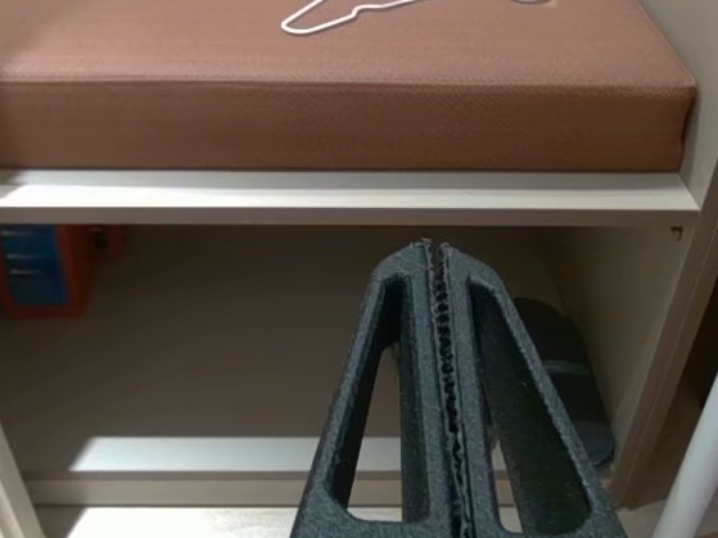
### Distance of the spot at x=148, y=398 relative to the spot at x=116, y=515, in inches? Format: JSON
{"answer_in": 5.8}

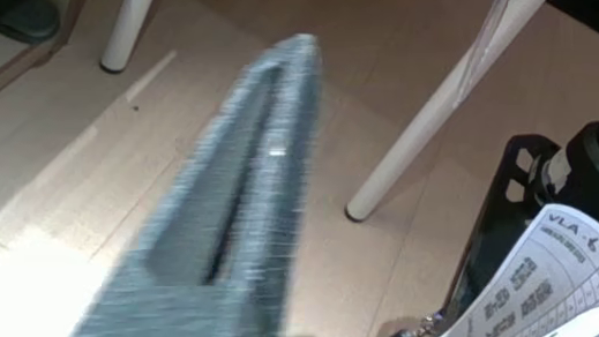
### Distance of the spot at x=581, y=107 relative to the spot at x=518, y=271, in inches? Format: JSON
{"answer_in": 61.1}

